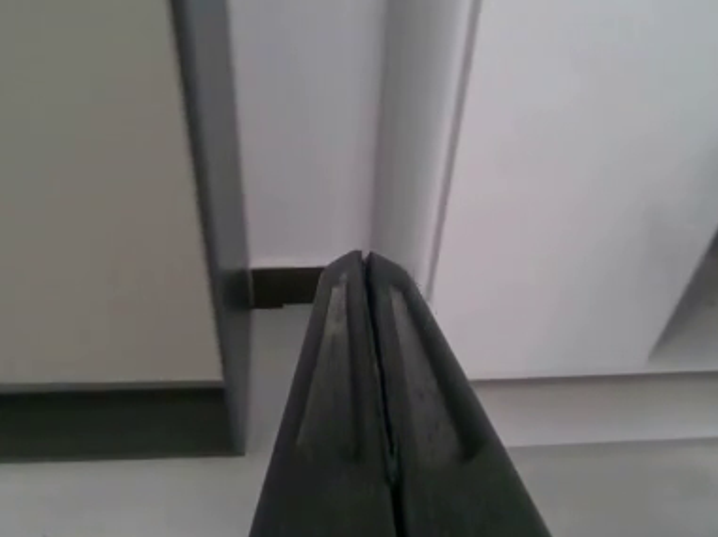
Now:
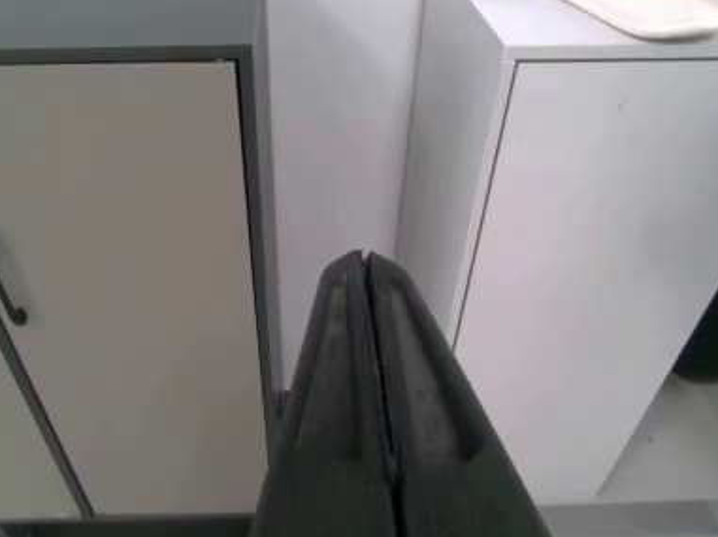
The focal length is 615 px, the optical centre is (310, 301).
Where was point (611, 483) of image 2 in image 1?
[664, 349]
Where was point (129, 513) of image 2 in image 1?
[32, 380]
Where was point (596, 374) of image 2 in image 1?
[659, 128]
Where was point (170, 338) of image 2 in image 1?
[39, 32]
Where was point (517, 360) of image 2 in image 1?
[549, 97]
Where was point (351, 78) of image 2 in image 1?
out of view
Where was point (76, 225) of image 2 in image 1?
out of view
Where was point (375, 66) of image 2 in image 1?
out of view
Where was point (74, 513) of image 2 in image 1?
out of view
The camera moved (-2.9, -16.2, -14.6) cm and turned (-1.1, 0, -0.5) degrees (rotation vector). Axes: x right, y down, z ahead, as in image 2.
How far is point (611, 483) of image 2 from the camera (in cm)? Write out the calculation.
Match in image 1: (664, 349)
Lens distortion: small
With the camera's turn undone = (664, 349) rotated by (1.1, 0, 0.5) degrees = (663, 340)
Disparity in y = 340 - 483 = -143 px
Pixels from centre = 340 - 301 = 39 px
Depth = (focal length * move down - pixels from centre * move ahead) / disparity = (615 * (-16.2) - 39 * (-14.6)) / (-143) = (-9963 - (-569.4)) / (-143) = -9393.6 / (-143) = 65.7 cm
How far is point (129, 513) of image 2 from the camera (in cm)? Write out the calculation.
Match in image 1: (32, 380)
Lens distortion: small
With the camera's turn undone = (32, 380) rotated by (1.1, 0, 0.5) degrees = (32, 366)
Disparity in y = 366 - 513 = -147 px
Pixels from centre = 366 - 301 = 65 px
Depth = (focal length * move down - pixels from centre * move ahead) / disparity = (615 * (-16.2) - 65 * (-14.6)) / (-147) = (-9963 - (-949)) / (-147) = -9014 / (-147) = 61.3 cm
